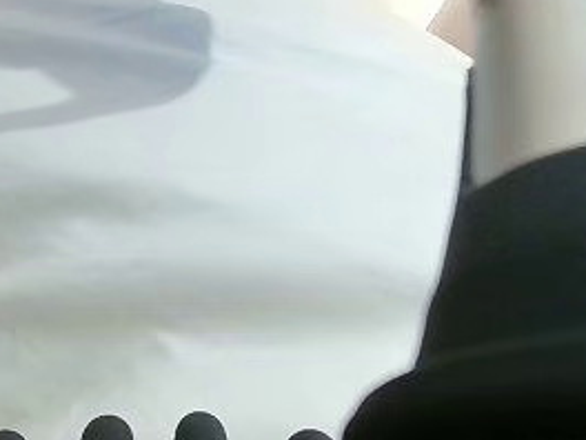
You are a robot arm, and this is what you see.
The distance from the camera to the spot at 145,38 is 328 millimeters.
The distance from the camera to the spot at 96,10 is 330 millimeters.
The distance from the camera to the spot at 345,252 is 262 millimeters.
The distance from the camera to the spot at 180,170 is 273 millimeters.
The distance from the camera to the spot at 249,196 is 271 millimeters.
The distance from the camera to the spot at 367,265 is 261 millimeters.
